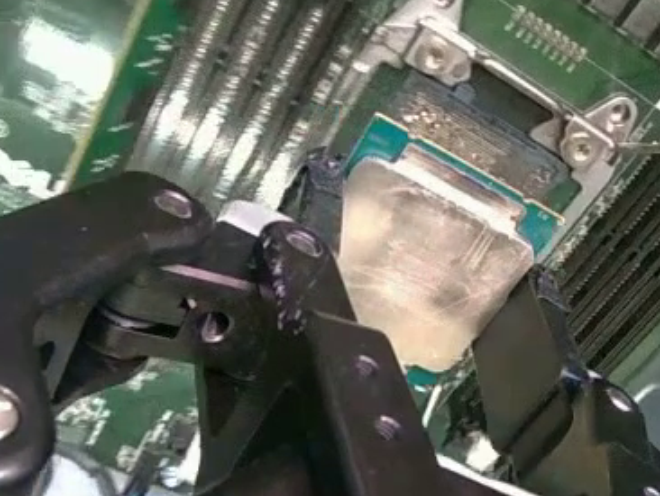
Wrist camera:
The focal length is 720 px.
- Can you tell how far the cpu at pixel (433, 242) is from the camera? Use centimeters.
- It's about 14.4 cm away.
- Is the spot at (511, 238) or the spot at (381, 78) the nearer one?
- The spot at (511, 238) is closer.
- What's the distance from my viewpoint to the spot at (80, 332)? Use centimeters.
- Estimated at 9.8 cm.
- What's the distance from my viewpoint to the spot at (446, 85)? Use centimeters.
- Roughly 18.2 cm from the viewpoint.
